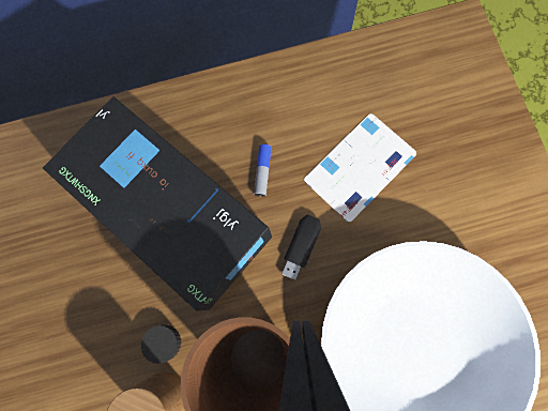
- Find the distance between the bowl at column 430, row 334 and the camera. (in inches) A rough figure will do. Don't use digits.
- thirteen inches
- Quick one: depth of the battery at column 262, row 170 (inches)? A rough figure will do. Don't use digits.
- fourteen inches
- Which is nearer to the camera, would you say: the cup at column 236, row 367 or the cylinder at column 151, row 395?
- the cylinder
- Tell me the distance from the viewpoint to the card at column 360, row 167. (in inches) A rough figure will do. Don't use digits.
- fourteen inches
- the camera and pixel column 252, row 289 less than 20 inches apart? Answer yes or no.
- yes
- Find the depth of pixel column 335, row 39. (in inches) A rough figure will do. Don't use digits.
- fifteen inches
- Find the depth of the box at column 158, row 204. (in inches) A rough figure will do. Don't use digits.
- twelve inches
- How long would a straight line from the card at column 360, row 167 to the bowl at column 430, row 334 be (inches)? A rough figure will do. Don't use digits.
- six inches
